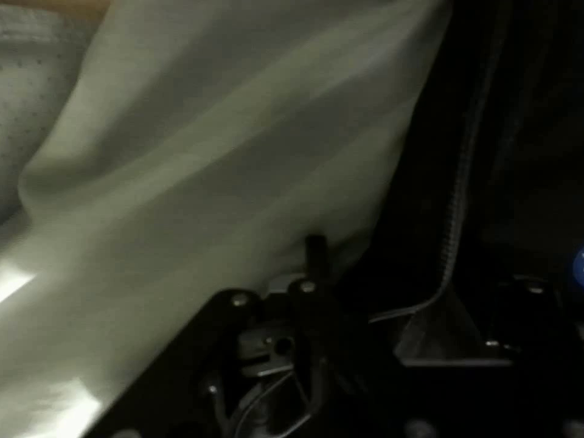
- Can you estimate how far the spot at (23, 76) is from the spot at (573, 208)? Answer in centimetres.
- about 18.4 cm
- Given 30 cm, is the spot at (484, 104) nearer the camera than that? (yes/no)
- yes
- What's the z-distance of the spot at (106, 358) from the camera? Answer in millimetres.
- about 180 mm
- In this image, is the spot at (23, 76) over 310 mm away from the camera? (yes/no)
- no
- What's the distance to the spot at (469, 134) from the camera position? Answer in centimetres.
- about 12.6 cm
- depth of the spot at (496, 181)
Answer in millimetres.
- about 149 mm
